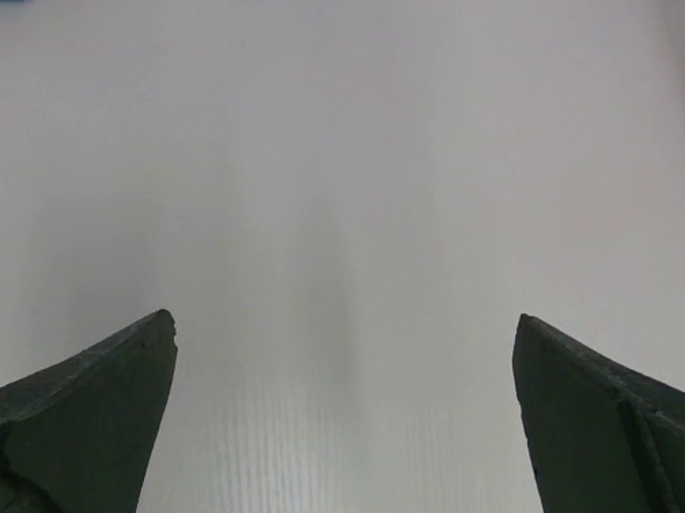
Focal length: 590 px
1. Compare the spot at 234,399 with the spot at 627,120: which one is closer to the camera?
the spot at 234,399
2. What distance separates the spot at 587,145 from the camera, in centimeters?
45.9cm
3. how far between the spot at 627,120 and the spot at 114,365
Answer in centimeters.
49.6cm
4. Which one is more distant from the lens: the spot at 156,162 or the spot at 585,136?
the spot at 585,136
